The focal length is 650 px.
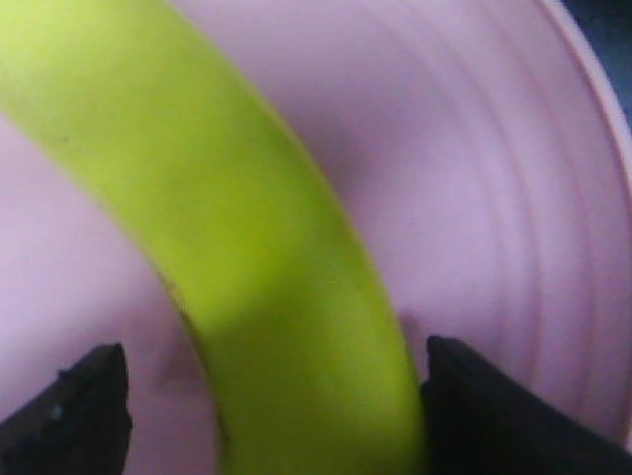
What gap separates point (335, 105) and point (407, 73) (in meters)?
0.017

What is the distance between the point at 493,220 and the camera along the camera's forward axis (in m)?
0.139

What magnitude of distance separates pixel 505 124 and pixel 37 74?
0.092 meters

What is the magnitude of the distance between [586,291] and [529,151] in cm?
3.0

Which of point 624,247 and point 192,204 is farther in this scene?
point 624,247

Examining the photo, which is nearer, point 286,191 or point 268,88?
point 286,191

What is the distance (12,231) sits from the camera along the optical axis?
137 mm

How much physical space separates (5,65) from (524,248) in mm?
103

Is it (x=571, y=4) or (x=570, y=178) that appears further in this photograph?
(x=571, y=4)

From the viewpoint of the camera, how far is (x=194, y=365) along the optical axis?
135 mm

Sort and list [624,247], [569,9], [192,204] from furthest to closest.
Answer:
1. [569,9]
2. [624,247]
3. [192,204]

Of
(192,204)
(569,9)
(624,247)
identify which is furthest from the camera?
(569,9)

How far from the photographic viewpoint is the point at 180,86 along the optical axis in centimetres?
10.2

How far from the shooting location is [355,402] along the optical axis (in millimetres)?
102

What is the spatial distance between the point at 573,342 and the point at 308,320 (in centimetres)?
5.9

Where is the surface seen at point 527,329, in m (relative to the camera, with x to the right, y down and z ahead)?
(0.042, 0.018, 0.134)

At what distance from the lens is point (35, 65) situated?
0.102m

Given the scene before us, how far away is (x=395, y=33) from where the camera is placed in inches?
5.66

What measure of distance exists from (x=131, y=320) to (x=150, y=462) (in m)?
0.029

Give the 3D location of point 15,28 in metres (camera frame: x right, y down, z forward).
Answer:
(-0.048, -0.033, 0.102)

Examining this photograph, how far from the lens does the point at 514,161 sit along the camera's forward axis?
5.46 inches

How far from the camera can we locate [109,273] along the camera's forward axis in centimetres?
13.7

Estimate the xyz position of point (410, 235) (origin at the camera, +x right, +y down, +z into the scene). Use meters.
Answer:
(0.020, 0.000, 0.140)
